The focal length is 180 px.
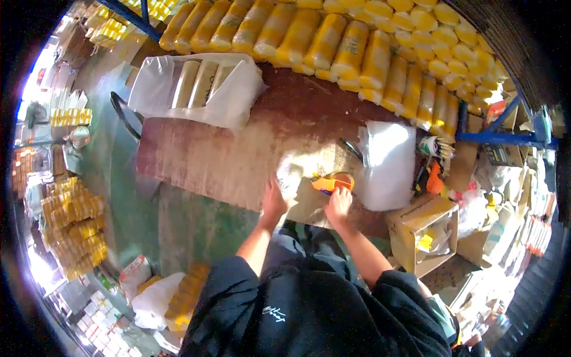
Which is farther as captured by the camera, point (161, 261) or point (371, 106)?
point (161, 261)

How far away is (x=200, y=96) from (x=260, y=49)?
0.913 feet

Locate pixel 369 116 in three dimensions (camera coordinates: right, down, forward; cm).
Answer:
(31.5, -25.6, 65.3)

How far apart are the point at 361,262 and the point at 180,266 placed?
1972 millimetres

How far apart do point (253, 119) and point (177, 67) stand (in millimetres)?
406

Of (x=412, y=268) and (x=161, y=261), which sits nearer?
(x=412, y=268)

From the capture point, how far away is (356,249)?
0.471m

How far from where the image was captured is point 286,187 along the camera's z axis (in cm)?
60.8

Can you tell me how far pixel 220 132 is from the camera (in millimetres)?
664

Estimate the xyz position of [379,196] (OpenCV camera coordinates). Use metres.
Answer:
(0.349, 0.062, 0.662)

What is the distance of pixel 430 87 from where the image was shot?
0.542 metres

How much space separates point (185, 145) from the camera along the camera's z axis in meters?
0.681

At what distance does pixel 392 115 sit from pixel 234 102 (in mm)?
606

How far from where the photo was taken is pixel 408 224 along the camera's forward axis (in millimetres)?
562

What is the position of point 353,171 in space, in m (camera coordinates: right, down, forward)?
(0.247, -0.039, 0.695)

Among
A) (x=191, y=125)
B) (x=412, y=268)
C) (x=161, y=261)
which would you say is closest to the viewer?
(x=412, y=268)

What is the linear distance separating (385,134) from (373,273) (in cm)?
50.6

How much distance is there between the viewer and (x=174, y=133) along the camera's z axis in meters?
0.676

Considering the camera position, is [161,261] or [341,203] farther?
[161,261]

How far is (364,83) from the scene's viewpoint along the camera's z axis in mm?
529

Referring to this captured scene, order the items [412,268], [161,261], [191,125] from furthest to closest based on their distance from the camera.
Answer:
[161,261], [191,125], [412,268]

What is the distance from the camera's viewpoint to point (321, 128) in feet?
2.211

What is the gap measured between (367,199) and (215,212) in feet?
4.283
